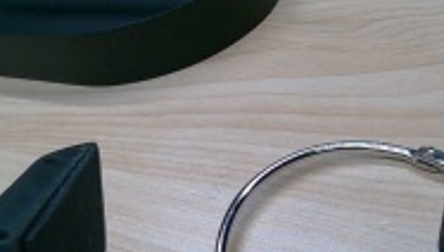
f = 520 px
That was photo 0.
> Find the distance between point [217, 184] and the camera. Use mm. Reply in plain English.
The estimated depth of point [217, 184] from the camera is 184 mm.
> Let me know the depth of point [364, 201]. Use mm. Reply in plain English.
Point [364, 201] lies at roughly 163 mm from the camera.
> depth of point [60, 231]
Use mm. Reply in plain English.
The distance from the camera to point [60, 231] comes out to 80 mm.
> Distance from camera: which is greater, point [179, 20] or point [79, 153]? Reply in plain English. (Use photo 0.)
Of the pair point [179, 20] and point [79, 153], the one farther out is point [179, 20].
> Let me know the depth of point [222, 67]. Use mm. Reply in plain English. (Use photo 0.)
From the lens, point [222, 67] is about 239 mm away.
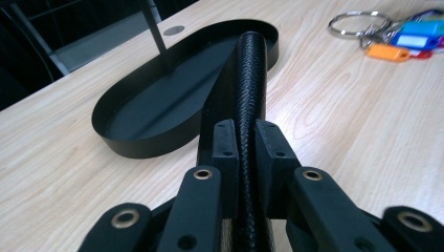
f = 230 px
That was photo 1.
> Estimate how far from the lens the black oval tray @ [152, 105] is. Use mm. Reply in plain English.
From the lens, the black oval tray @ [152, 105] is about 318 mm away.
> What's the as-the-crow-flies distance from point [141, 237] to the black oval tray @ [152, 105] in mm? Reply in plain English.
The estimated distance from the black oval tray @ [152, 105] to point [141, 237] is 281 mm.
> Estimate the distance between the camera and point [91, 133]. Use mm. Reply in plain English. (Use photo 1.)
The distance from the camera to point [91, 133] comes out to 302 mm.
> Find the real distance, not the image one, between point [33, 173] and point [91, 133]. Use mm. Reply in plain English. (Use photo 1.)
From point [33, 173] to point [91, 133] it is 76 mm.
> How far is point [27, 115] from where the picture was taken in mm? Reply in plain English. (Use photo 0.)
From where the picture was taken, point [27, 115] is about 251 mm away.
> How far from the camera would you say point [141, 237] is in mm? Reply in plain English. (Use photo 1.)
Along the camera's viewing axis, point [141, 237] is 54 mm out.
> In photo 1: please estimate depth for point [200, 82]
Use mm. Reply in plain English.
From the lens, point [200, 82] is about 334 mm away.
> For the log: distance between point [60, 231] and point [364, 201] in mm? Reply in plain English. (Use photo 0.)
In the real scene, point [60, 231] and point [364, 201] are separated by 109 mm, point to point.
